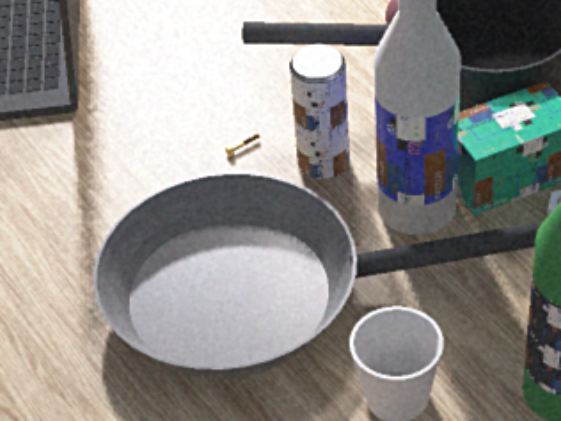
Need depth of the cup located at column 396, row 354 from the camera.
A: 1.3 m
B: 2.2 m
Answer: A
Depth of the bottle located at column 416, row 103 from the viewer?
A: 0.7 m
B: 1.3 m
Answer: B
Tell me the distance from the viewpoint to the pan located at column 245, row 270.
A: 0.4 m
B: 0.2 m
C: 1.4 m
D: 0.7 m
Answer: C
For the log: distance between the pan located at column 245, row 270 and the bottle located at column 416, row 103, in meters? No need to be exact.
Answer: 0.2 m
